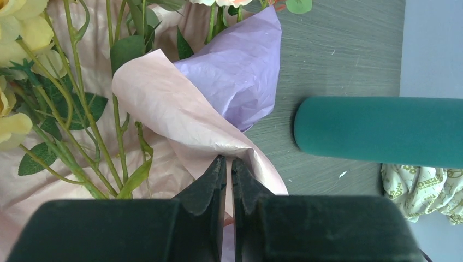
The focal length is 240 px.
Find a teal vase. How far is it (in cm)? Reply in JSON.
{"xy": [391, 130], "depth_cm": 26.7}
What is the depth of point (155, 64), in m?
0.150
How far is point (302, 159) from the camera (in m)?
0.405
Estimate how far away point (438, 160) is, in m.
0.244
